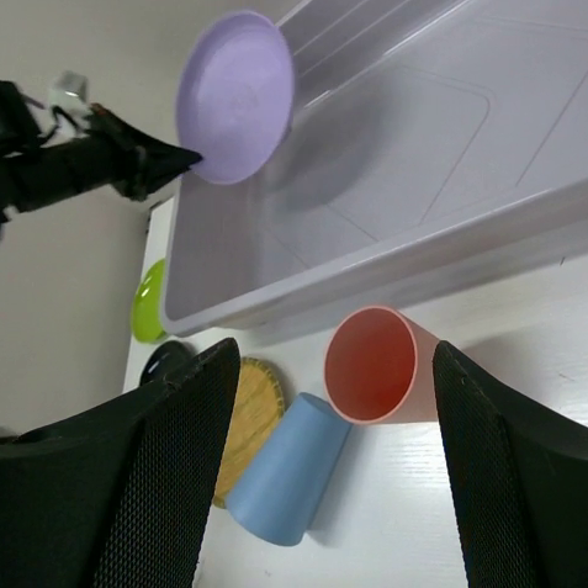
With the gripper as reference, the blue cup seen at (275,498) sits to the left.
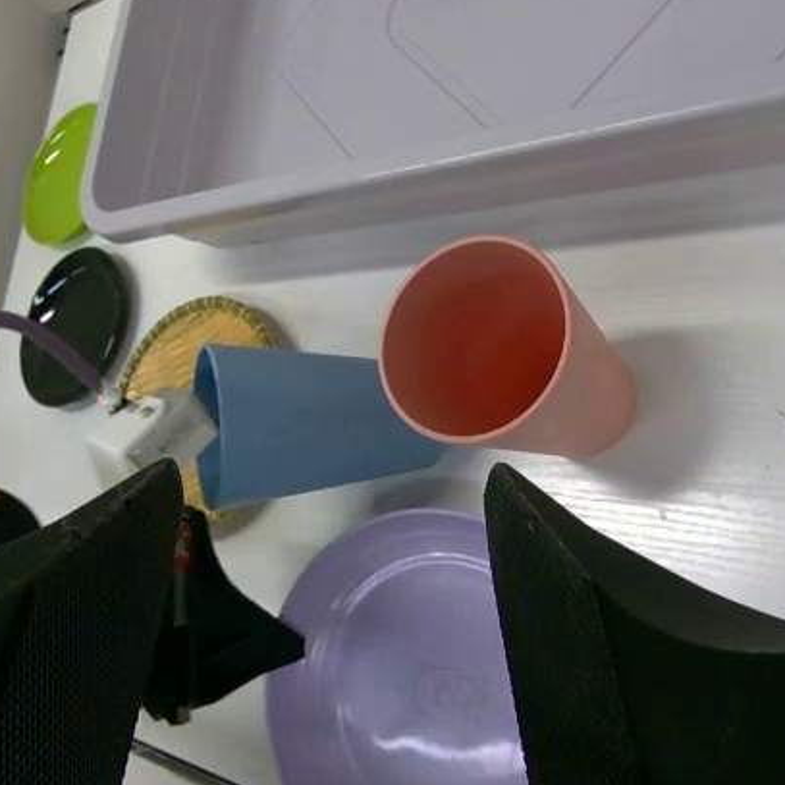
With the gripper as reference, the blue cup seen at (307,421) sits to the left.
